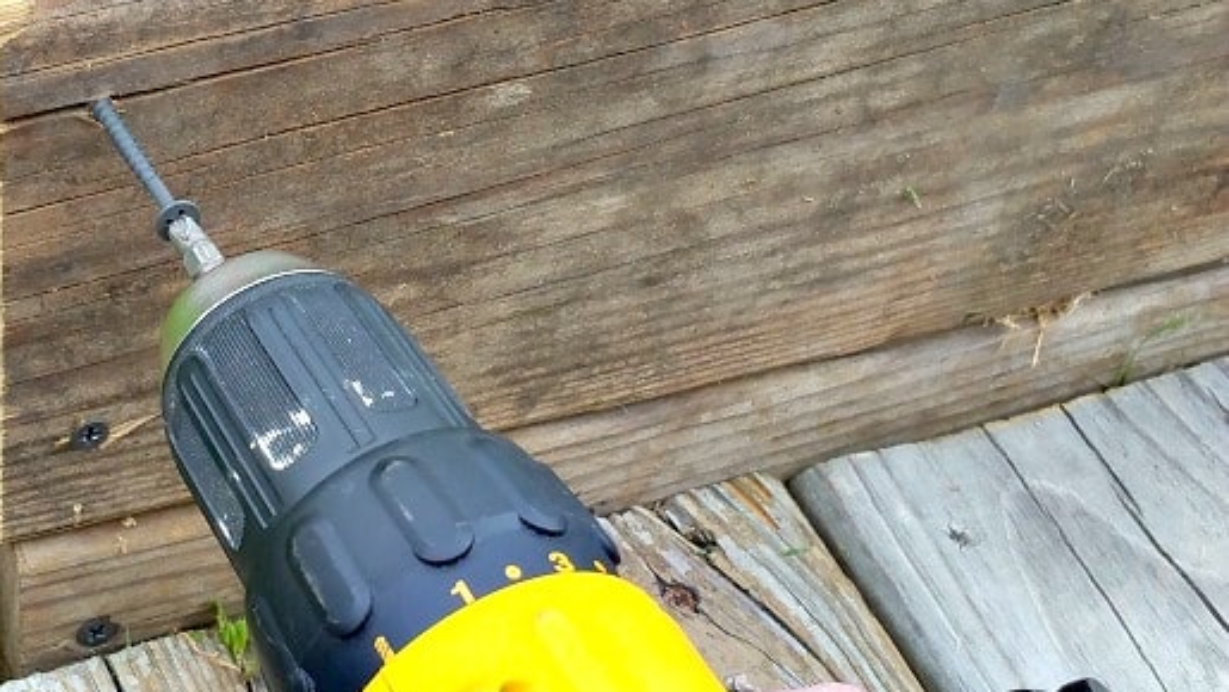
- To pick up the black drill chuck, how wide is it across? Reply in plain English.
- I'd say 4.9 cm.
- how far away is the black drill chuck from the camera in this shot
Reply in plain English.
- 53.7 cm.
